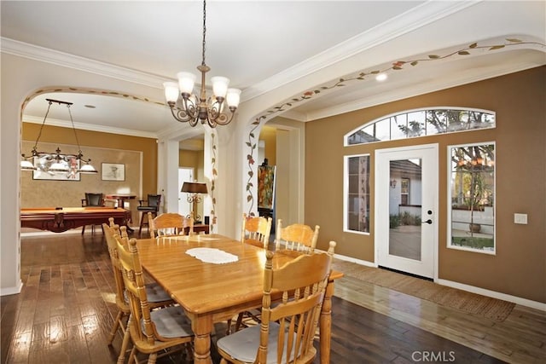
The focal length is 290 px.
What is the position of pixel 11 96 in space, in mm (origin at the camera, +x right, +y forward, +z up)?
(-2854, 3164, 931)

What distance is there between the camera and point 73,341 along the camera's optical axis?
2.35m

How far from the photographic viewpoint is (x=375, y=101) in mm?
4738

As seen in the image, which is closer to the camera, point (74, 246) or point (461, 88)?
point (461, 88)

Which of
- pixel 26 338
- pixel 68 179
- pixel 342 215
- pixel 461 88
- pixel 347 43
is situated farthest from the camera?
pixel 68 179

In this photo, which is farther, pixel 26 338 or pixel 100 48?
pixel 100 48

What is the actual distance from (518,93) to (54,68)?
5.39 metres

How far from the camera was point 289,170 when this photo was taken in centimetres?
619

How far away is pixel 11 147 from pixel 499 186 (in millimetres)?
5610

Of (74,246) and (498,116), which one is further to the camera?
(74,246)

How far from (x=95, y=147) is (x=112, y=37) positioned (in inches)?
228

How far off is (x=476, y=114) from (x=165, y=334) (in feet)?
13.8

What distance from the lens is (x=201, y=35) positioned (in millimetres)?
2902

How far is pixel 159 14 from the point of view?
2547mm

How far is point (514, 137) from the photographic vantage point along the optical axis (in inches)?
133

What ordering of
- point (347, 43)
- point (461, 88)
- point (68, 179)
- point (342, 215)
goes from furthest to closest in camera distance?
point (68, 179), point (342, 215), point (461, 88), point (347, 43)

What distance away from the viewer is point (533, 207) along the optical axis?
322 centimetres

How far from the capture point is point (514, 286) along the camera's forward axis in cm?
333

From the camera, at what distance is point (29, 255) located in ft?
16.9

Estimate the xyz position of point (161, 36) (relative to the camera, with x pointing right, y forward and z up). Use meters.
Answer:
(-1.12, 2.91, 1.46)

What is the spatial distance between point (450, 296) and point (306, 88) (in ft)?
10.1

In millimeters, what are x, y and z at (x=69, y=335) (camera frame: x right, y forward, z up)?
(-1708, 2434, -1289)

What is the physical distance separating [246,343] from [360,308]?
1.94 m
